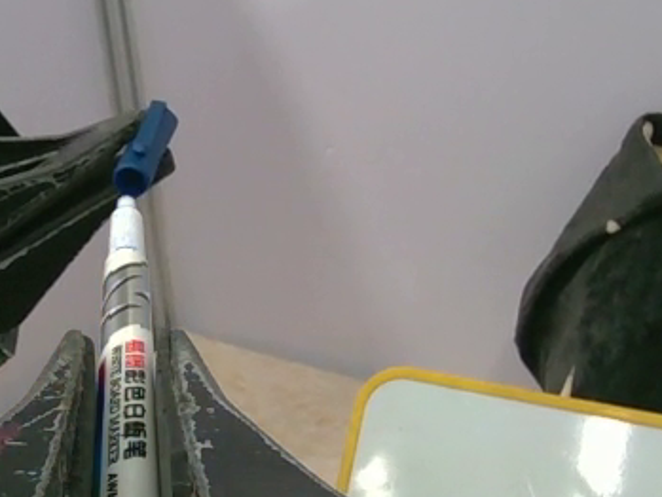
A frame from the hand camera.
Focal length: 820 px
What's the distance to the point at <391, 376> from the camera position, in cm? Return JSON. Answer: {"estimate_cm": 44.6}
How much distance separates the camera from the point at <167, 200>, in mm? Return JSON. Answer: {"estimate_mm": 998}
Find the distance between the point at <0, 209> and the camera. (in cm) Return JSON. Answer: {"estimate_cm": 24.2}
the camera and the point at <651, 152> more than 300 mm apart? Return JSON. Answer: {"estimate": true}
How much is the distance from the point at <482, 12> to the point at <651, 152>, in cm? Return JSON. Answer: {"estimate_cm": 18.9}
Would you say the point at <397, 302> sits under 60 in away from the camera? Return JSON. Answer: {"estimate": true}
